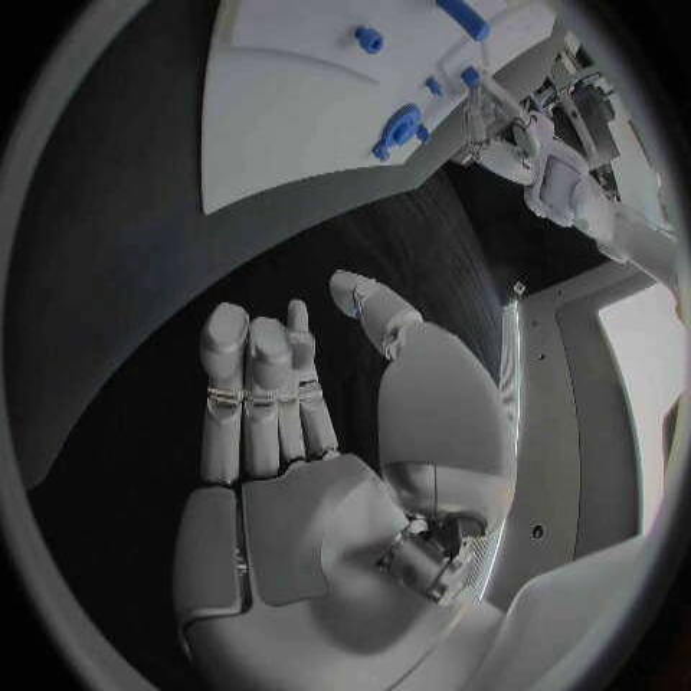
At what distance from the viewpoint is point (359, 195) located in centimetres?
36.1

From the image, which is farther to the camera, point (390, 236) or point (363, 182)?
point (390, 236)

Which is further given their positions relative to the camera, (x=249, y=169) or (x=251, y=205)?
(x=251, y=205)

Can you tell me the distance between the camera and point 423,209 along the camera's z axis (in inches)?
50.50

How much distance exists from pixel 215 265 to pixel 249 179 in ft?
0.36

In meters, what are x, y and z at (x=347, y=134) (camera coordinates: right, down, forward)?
(0.009, -0.182, 0.164)

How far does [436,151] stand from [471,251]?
1896 mm

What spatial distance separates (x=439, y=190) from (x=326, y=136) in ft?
6.43

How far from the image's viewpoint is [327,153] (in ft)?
0.57

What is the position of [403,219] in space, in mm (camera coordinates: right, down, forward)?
(414, -648, 1120)

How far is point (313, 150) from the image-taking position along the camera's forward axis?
0.16m

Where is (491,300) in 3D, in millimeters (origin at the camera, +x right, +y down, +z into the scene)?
(2004, -474, 2086)

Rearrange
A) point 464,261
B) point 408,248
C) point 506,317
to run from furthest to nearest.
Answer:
1. point 506,317
2. point 464,261
3. point 408,248

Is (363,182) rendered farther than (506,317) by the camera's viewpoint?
No

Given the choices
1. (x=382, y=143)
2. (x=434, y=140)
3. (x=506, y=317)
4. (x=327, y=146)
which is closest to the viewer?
(x=327, y=146)

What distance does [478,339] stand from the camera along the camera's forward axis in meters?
1.69

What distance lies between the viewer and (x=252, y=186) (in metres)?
0.14

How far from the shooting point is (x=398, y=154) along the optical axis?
27.9cm

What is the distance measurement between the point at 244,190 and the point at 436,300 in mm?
1356

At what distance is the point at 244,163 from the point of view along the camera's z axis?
0.12m

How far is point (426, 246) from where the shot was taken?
1.24 meters

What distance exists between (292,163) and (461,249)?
2.01 m

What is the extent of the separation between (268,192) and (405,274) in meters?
1.02
